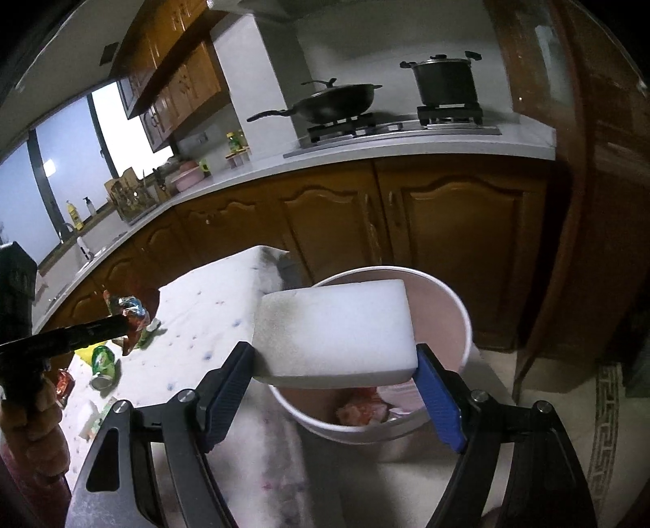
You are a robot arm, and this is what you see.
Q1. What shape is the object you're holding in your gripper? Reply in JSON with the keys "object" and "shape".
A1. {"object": "white block", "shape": "rectangular block with rounded edges"}

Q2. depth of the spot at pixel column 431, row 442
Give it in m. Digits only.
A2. 0.272

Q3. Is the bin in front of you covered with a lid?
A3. No, the bin is open.

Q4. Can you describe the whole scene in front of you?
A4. I'm in a kitchen with brown wooden cabinets, a pale countertop and a stove with a wok and a black pot on it. My gripper is holding a white block over an open bin that already has some things inside. To the left is a table with a white patterned cloth and some crumpled wrappers and a green can on it, and a hand is gripping a black handle at the edge of the view.

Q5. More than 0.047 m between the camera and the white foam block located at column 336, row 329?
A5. yes

